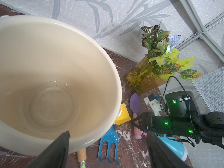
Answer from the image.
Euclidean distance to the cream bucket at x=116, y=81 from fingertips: 4.8 inches.
